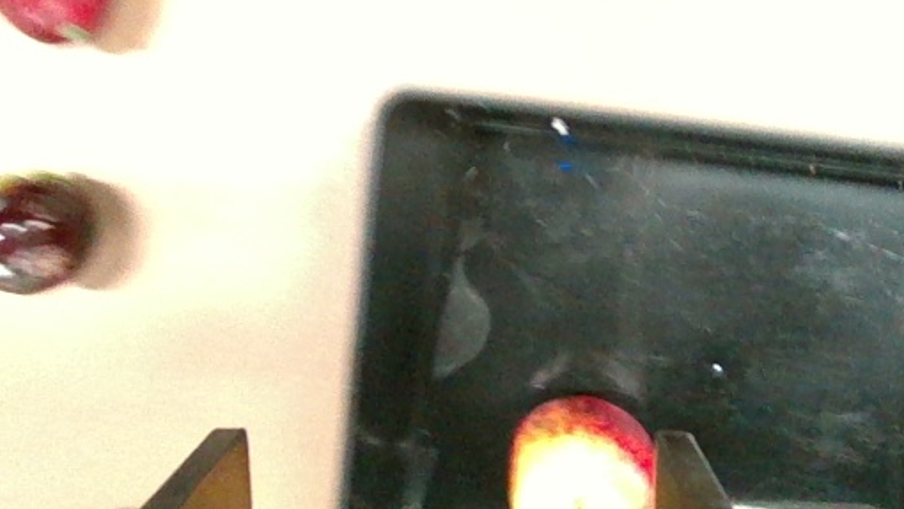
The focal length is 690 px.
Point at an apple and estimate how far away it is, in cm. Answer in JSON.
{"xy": [582, 486], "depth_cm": 29.3}
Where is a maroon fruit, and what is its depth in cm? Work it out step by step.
Pixel: (23, 233)
Opposite edges: (27, 178), (27, 293)
Size in the image = 293 - 178 = 115 px
Physical size ≈ 5.9 cm
Distance from the camera = focal length * physical size / size in the image = 690 * 5.9 / 115 = 35.4 cm
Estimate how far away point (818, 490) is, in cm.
34.5
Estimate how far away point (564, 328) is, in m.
0.352
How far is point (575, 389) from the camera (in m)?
0.355
